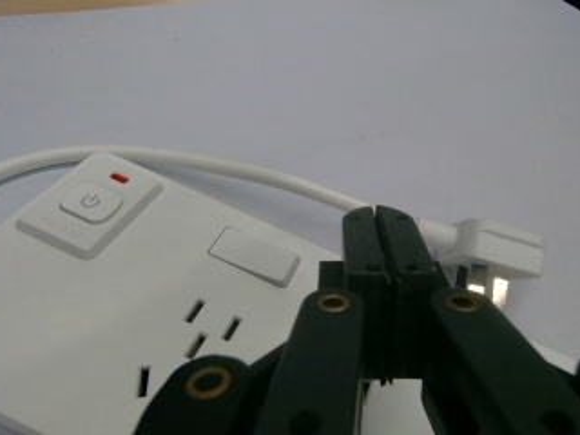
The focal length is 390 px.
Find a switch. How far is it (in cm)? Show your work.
Pixel: (252, 254)
Edges: (217, 237), (294, 273)
Apparent size = sqrt((294 - 217)^2 + (273 - 237)^2) = 85 px
Actual size ≈ 3.0 cm
Distance = focal length * actual size / apparent size = 390 * 3.0 / 85 = 13.8 cm
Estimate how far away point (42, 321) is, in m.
0.110
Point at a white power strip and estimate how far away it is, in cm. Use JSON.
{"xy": [129, 278], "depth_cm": 12.3}
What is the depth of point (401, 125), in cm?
24.6
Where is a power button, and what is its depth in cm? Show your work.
Pixel: (91, 203)
Edges: (67, 191), (113, 214)
Apparent size = sqrt((113 - 67)^2 + (214 - 191)^2) = 51 px
Actual size ≈ 1.8 cm
Distance = focal length * actual size / apparent size = 390 * 1.8 / 51 = 13.8 cm
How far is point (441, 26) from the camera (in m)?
0.358
